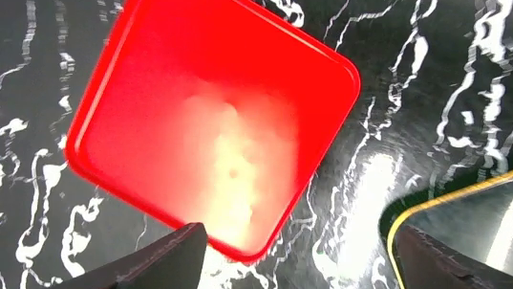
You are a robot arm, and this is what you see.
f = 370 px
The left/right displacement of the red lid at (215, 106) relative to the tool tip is 0.07 m to the left.
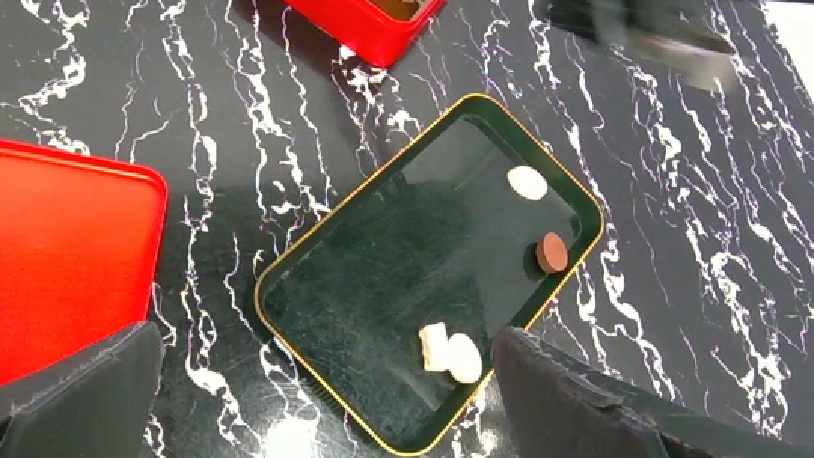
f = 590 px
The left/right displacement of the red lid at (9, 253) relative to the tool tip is 0.23 m to the left.
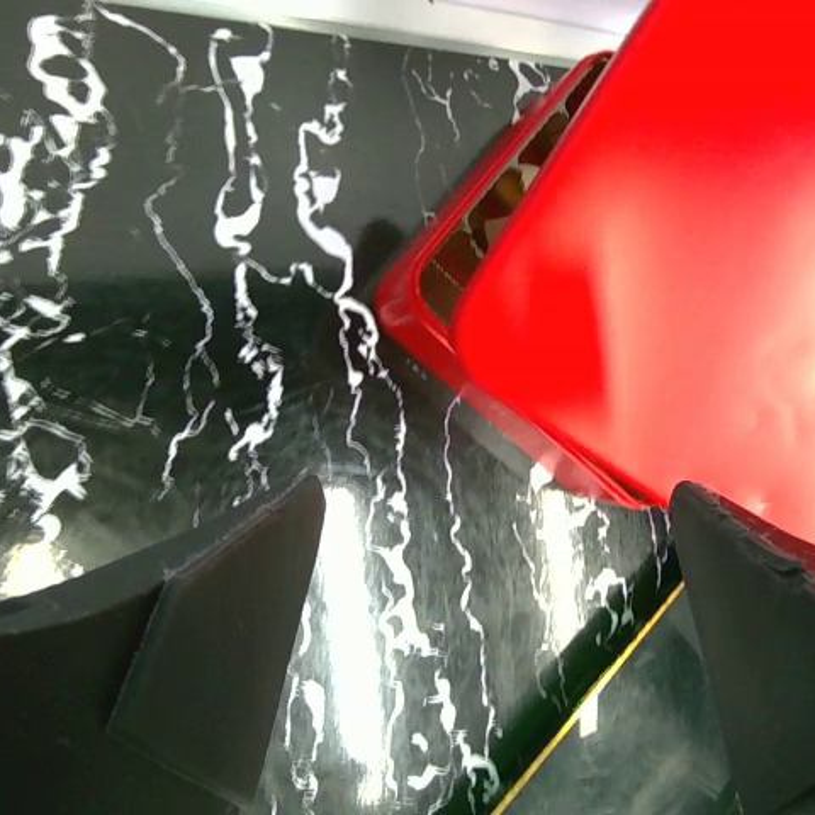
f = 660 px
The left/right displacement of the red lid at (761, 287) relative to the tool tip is 0.08 m to the right.
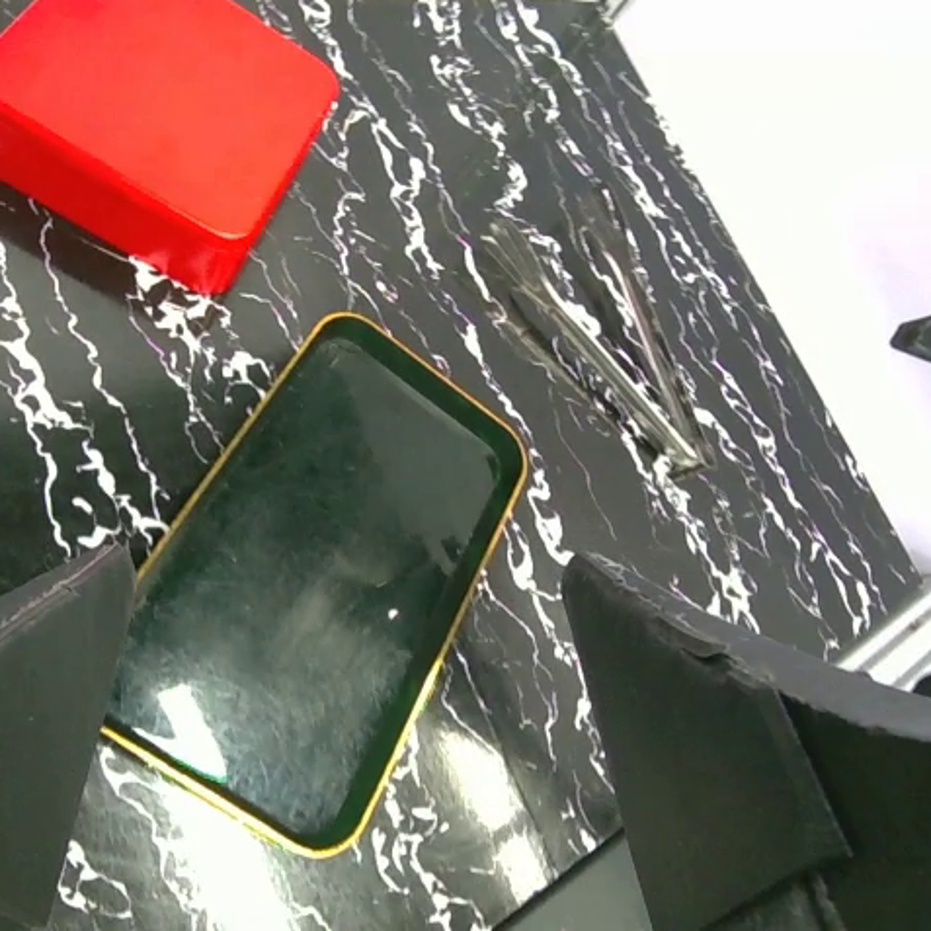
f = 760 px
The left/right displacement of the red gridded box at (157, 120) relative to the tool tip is 0.12 m to the left.
